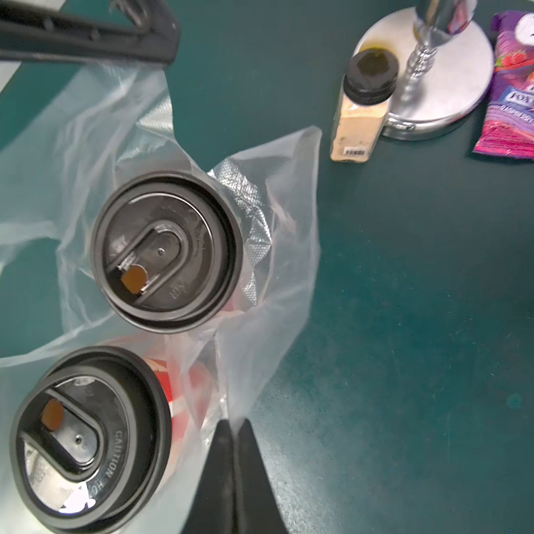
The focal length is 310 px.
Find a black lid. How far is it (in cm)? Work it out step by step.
Pixel: (371, 74)
Edges: (347, 70), (395, 82)
Span in pixels = sqrt((395 - 347)**2 + (82 - 70)**2) = 49 px
Real span ~ 4.0 cm
Depth = focal length * real span / span in pixels = 310 * 4.0 / 49 = 25.3 cm
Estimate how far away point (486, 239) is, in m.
0.310
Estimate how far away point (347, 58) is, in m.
0.377
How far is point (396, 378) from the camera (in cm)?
30.1
